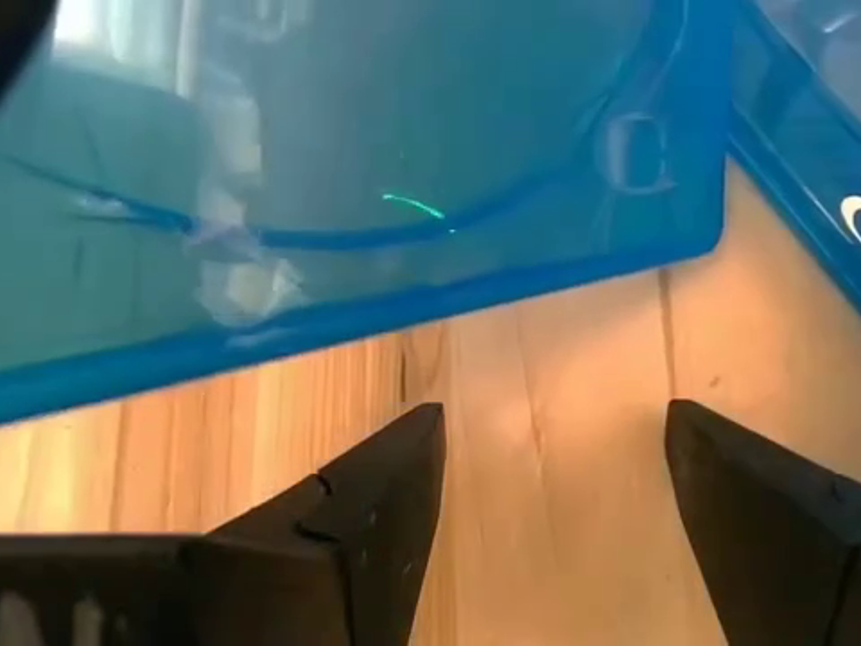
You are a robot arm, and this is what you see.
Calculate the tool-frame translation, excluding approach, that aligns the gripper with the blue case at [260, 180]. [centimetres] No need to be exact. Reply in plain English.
In the plane at right angles to the fingers, the tool must move to align with the blue case at [260, 180] by 7 cm to the left and 4 cm up.
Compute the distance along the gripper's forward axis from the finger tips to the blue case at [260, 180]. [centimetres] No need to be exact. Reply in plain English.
The forward offset of the blue case at [260, 180] from the gripper's fingertips along the tool axis is 5 cm.
